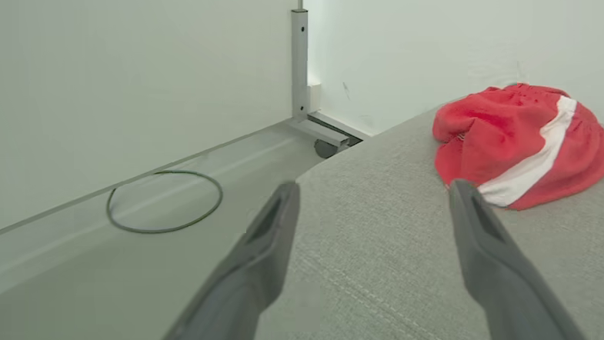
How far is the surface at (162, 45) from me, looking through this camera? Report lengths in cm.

It's 83.7 cm away.

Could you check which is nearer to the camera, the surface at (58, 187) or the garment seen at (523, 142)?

It's the garment seen at (523, 142).

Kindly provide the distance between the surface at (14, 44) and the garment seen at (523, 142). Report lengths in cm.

~79.3 cm

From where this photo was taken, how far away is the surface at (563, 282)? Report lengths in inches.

The depth is 9.5 in.

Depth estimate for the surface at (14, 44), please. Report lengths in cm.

It's roughly 68.9 cm from the lens.

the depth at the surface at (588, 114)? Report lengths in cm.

The surface at (588, 114) sits about 34.3 cm away.

